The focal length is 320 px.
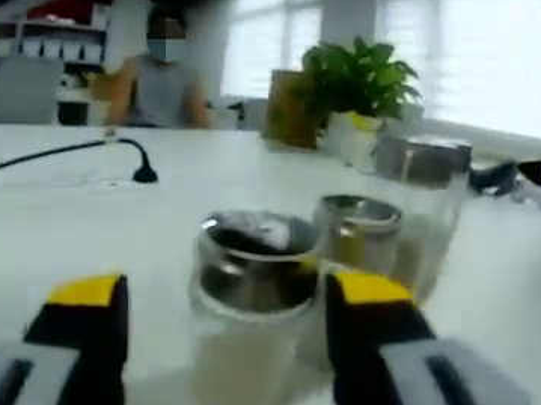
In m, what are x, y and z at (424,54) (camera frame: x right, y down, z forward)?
(1.269, -1.087, 2.086)

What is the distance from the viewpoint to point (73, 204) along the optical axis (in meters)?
0.300

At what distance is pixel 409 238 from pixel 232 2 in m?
4.692

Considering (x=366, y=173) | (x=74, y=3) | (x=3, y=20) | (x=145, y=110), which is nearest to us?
(x=366, y=173)

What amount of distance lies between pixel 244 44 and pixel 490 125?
10.411 ft

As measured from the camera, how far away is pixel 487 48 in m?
1.682

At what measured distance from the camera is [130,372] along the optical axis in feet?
0.424

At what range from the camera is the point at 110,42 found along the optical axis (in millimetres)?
4017

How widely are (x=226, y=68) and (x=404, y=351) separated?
450.6 centimetres

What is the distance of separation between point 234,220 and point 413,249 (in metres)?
0.123

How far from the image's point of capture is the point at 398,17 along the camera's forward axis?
2.168 meters

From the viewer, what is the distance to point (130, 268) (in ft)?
0.716

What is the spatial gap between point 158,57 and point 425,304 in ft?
5.384

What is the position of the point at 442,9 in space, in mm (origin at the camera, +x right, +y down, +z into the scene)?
(1431, -1399, 1863)

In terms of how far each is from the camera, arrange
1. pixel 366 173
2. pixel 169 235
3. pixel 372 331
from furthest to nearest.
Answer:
1. pixel 366 173
2. pixel 169 235
3. pixel 372 331

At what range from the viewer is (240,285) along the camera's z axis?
0.092 m

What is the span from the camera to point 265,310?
94 mm

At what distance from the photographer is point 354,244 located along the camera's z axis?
132 millimetres

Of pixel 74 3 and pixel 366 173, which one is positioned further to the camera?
pixel 74 3

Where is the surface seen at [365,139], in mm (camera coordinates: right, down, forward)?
(250, -155, 781)

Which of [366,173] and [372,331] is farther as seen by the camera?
[366,173]

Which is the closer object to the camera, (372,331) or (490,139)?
(372,331)

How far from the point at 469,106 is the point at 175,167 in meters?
2.211
